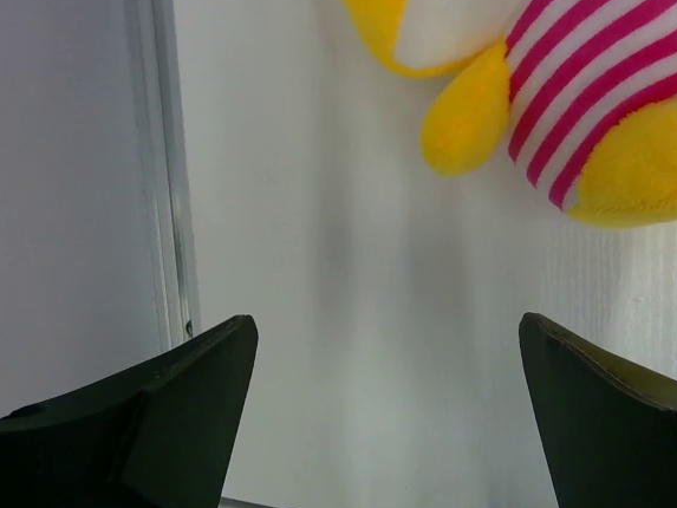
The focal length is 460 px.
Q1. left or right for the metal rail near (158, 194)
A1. left

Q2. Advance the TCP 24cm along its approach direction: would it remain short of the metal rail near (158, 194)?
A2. no

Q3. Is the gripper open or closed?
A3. It is open.

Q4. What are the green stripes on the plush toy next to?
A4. The plush toy's coloured stripes are pink, not green, and they are next to yellow plush fabric.

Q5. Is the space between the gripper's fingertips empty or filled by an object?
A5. Empty

